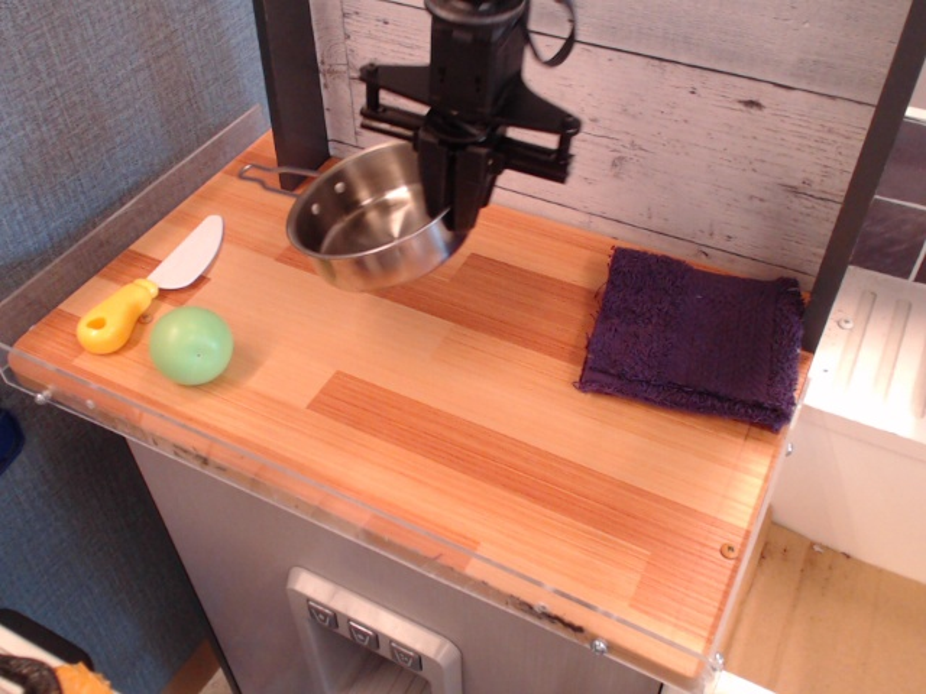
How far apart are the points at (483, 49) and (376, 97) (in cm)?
6.9
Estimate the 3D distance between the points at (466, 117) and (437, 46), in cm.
3.2
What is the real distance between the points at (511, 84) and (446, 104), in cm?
3.5
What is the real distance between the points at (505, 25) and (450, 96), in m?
0.043
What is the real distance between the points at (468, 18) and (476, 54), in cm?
1.8
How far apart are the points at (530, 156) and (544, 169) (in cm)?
0.9
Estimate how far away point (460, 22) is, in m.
0.341
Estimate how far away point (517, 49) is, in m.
0.386
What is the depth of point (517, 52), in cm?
38.7
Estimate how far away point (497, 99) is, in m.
0.380
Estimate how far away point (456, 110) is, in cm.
38.0
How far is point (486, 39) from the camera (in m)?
0.352
